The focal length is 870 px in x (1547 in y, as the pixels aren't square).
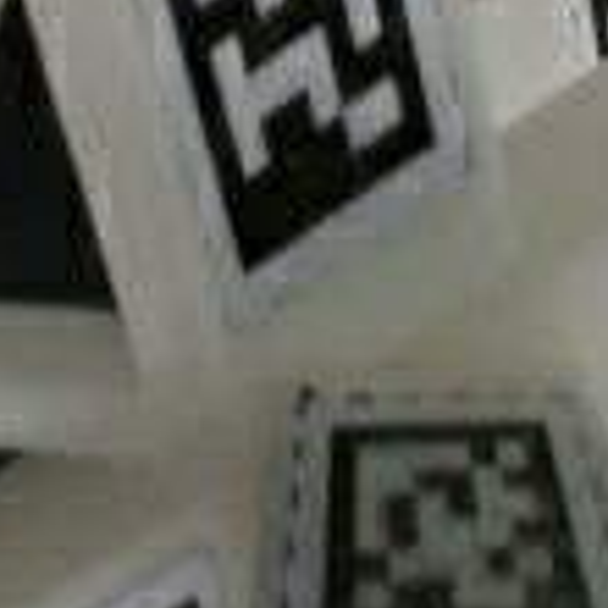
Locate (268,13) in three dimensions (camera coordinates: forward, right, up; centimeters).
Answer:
(8.1, -0.3, 1.5)

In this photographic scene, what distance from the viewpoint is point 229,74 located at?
0.271 feet

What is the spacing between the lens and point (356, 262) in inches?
3.35

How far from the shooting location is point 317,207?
0.277 feet

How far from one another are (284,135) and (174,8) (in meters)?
0.012

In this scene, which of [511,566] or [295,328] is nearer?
[511,566]

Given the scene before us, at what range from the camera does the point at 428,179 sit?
8.3 cm

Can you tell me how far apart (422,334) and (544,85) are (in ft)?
0.244

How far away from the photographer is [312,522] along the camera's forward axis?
2.78 inches

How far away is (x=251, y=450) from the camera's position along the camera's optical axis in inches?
3.51

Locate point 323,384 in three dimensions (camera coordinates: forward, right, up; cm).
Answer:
(8.8, 0.2, -0.5)

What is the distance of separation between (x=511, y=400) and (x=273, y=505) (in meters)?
0.025

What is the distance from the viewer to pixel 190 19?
0.082 metres

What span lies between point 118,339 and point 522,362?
41 mm

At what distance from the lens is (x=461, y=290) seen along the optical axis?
0.276ft

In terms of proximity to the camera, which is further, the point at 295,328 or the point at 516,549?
the point at 295,328

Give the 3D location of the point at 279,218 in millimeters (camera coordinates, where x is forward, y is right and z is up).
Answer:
(85, -2, 5)

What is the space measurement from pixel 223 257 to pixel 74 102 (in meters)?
0.016

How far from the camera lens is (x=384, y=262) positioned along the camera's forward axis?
0.278 feet

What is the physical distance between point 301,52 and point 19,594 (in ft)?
0.147

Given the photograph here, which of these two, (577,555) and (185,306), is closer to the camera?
(577,555)
